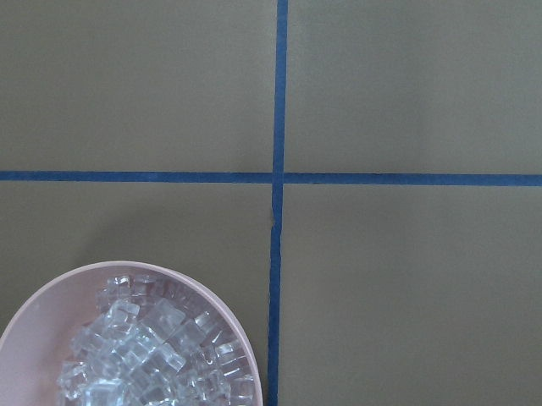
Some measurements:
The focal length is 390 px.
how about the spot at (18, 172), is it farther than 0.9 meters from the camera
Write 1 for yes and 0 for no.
0
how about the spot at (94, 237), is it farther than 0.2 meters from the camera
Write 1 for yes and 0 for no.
1
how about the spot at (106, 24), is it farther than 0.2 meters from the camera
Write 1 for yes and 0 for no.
1
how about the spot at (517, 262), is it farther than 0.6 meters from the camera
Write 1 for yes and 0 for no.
0
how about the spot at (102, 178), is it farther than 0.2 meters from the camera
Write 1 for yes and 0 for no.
1
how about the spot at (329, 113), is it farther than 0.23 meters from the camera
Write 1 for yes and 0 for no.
1
